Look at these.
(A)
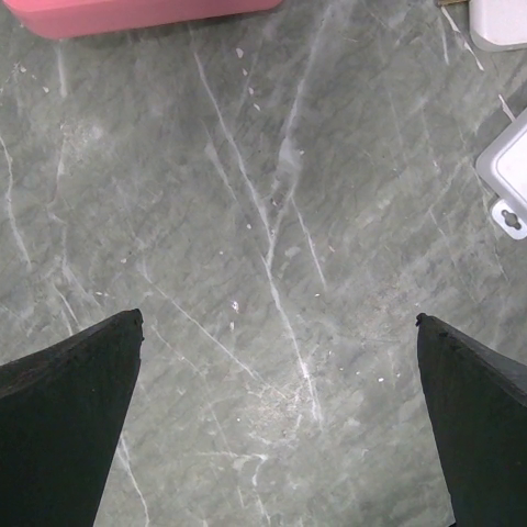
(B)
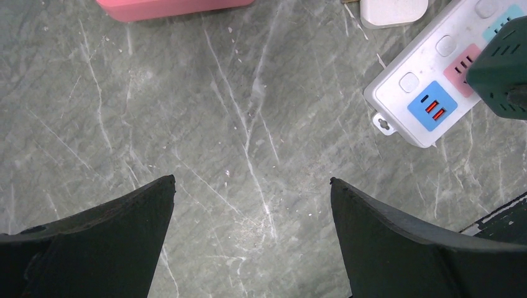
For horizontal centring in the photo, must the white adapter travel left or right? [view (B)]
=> left
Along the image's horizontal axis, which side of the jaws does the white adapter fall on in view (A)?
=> right
